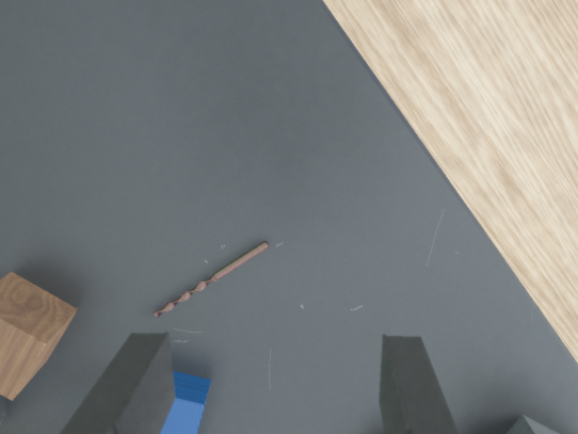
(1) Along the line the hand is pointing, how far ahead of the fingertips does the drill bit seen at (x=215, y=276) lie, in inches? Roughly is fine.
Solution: Around 4 in
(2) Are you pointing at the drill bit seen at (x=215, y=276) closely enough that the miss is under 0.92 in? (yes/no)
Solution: No
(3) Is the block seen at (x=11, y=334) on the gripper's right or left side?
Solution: Left
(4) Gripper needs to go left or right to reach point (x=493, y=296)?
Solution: Right
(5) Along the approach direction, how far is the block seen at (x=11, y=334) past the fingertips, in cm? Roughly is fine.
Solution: Around 7 cm
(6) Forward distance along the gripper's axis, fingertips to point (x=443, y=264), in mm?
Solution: Around 111 mm
